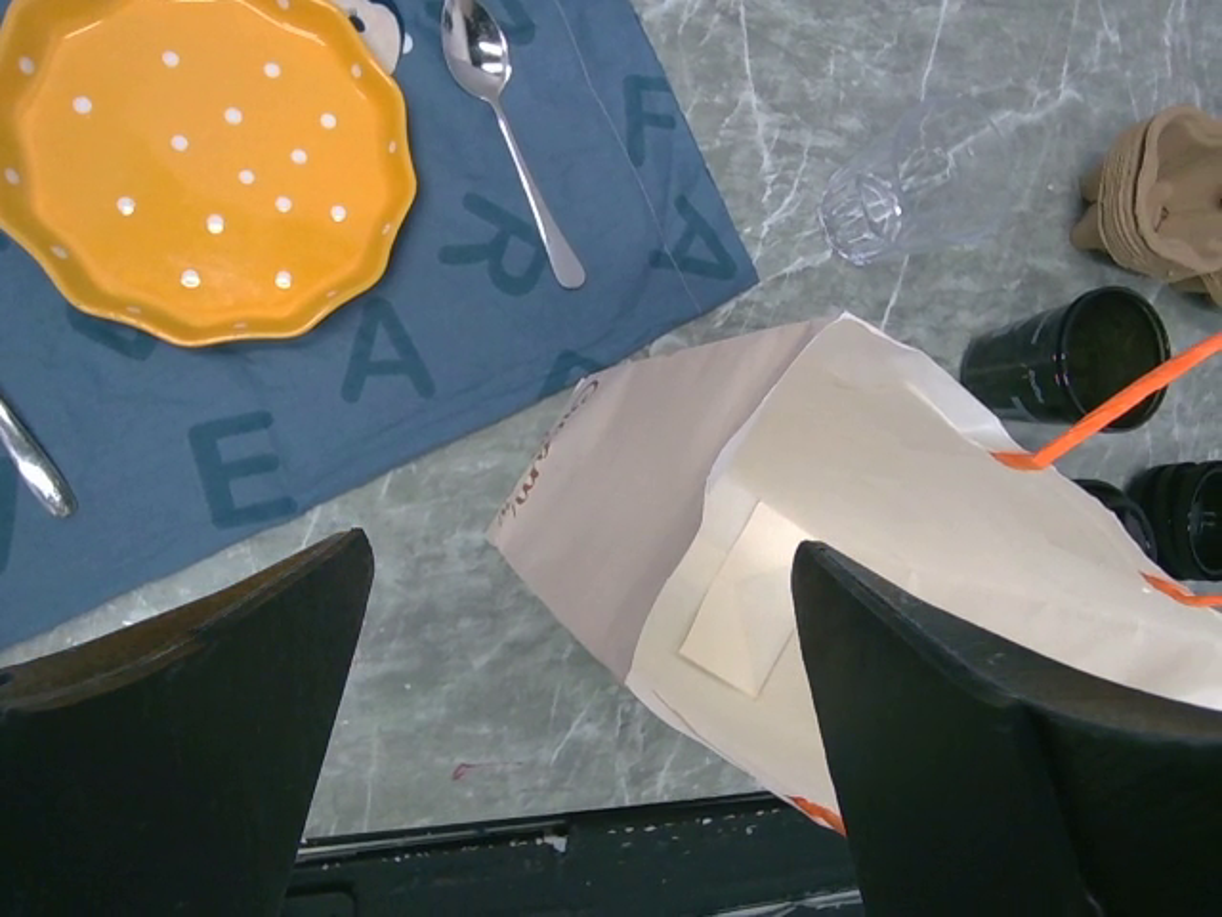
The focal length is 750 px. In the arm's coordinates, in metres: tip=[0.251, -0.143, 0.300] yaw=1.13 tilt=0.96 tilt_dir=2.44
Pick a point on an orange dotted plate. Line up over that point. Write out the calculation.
Orange dotted plate: pixel (210, 180)
Spot straight below the gripper: (426, 508)
Gap right in the picture: about -0.112 m
Gap up in the picture: about 0.168 m
Picture right, in the arm's axes = (cos(yaw), sin(yaw)) = (cos(1.13), sin(1.13)) = (0.427, 0.904)
Picture up, in the arm's axes = (-sin(yaw), cos(yaw)) = (-0.904, 0.427)
Move = gap right * picture right + gap up * picture up = -0.112 * (0.427, 0.904) + 0.168 * (-0.904, 0.427) = (-0.200, -0.030) m
Target = tip + move = (0.251, -0.143) + (-0.200, -0.030) = (0.051, -0.173) m
Length of the move = sqrt((-0.200)^2 + (-0.030)^2) = 0.202 m
Lined up already (within 0.02 m)? 0.202 >= 0.02, so no
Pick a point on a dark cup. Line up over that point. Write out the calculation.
Dark cup: pixel (1051, 367)
Spot straight below the gripper: (426, 508)
Gap right in the picture: about 0.354 m
Gap up in the picture: about 0.088 m
Picture right, in the arm's axes = (cos(yaw), sin(yaw)) = (cos(1.13), sin(1.13)) = (0.427, 0.904)
Picture up, in the arm's axes = (-sin(yaw), cos(yaw)) = (-0.904, 0.427)
Move = gap right * picture right + gap up * picture up = 0.354 * (0.427, 0.904) + 0.088 * (-0.904, 0.427) = (0.072, 0.358) m
Target = tip + move = (0.251, -0.143) + (0.072, 0.358) = (0.323, 0.215) m
Length of the move = sqrt(0.072^2 + 0.358^2) = 0.365 m
Lined up already (within 0.02 m)? 0.365 >= 0.02, so no
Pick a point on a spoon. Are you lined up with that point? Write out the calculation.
Spoon: pixel (472, 39)
Spot straight below the gripper: (426, 508)
Gap right in the picture: about 0.016 m
Gap up in the picture: about 0.260 m
Picture right, in the arm's axes = (cos(yaw), sin(yaw)) = (cos(1.13), sin(1.13)) = (0.427, 0.904)
Picture up, in the arm's axes = (-sin(yaw), cos(yaw)) = (-0.904, 0.427)
Move = gap right * picture right + gap up * picture up = 0.016 * (0.427, 0.904) + 0.260 * (-0.904, 0.427) = (-0.228, 0.125) m
Target = tip + move = (0.251, -0.143) + (-0.228, 0.125) = (0.023, -0.018) m
Length of the move = sqrt((-0.228)^2 + 0.125^2) = 0.260 m
Lined up (within 0.02 m)? 0.260 >= 0.02, so no
